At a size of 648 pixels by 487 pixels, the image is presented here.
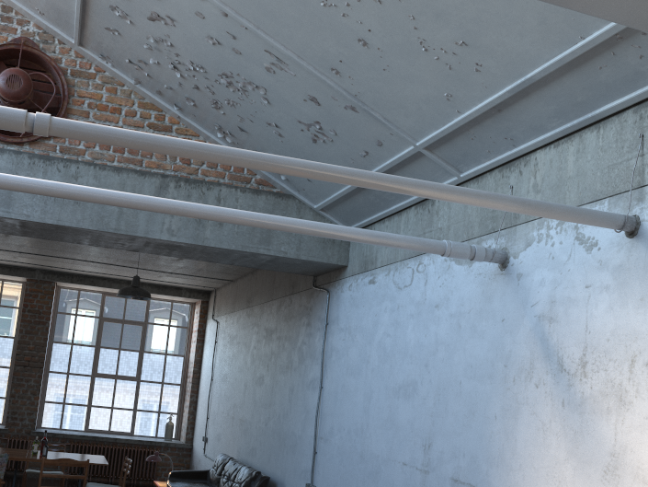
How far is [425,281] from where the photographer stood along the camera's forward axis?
6783 mm

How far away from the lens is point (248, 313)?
12.8 meters

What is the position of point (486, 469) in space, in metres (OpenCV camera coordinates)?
(1.07, 1.49, 5.45)

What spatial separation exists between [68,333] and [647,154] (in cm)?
1393

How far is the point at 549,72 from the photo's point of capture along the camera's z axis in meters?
4.67

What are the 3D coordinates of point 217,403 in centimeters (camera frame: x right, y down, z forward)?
(-188, 282, 1420)

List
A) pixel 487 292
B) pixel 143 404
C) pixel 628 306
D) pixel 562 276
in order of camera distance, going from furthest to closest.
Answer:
1. pixel 143 404
2. pixel 487 292
3. pixel 562 276
4. pixel 628 306

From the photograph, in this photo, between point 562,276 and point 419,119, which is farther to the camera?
point 419,119

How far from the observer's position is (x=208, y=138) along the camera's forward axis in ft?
27.5

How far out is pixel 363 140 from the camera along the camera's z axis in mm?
6660

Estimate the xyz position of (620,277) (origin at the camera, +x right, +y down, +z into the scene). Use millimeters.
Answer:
(1577, 183, 4464)

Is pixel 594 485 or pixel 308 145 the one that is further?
pixel 308 145

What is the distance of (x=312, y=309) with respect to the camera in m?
9.66

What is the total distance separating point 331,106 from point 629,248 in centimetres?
275

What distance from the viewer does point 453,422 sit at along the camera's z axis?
597 cm

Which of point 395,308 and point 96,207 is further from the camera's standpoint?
point 96,207

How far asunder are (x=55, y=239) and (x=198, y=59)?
2970 millimetres

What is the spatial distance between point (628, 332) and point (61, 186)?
3.25 meters

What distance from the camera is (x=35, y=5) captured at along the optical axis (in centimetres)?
773

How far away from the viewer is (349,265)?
28.2 feet

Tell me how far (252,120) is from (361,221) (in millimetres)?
1599

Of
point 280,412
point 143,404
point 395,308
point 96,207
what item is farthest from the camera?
point 143,404

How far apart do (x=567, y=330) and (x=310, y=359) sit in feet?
16.2
